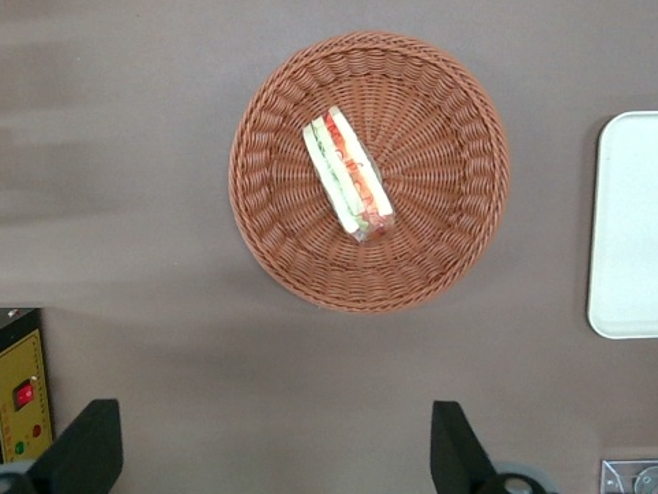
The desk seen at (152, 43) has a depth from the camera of 581 millimetres.
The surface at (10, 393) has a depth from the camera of 580 millimetres.
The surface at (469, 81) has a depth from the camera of 534 millimetres.
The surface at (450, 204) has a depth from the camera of 602 millimetres.
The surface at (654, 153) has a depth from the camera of 605 millimetres.
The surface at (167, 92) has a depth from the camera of 591 millimetres.
